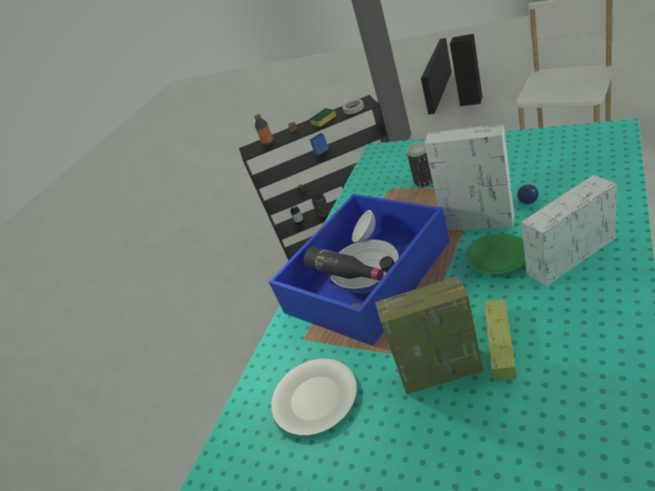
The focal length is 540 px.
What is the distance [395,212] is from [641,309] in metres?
0.66

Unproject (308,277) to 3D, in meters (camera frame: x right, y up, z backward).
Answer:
(-0.054, -0.091, -1.515)

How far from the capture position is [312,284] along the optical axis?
1.53 metres

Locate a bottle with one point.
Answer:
[340,264]

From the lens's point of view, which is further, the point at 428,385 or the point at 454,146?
the point at 454,146

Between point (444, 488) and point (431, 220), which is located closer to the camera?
point (444, 488)

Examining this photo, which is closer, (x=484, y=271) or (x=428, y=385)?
(x=428, y=385)

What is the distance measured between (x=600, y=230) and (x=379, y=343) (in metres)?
0.59

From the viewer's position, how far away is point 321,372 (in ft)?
4.16

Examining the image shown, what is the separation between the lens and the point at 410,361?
3.606 ft

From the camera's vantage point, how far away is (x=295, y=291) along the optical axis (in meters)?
1.35

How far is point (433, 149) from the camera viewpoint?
54.42 inches

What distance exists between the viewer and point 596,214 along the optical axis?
1.25 m

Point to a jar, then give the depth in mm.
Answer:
[419, 164], 1694 mm

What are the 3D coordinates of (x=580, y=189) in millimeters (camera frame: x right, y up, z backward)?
(587, 130, -1254)

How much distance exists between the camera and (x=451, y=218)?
59.50 inches

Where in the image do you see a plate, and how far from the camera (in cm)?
(313,397), 122.5 cm

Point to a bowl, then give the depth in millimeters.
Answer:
[363,226], 1567 millimeters

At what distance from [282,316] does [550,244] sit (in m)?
0.71

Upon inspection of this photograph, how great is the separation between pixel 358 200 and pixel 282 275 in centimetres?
34.7

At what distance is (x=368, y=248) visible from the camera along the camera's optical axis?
151.3 centimetres
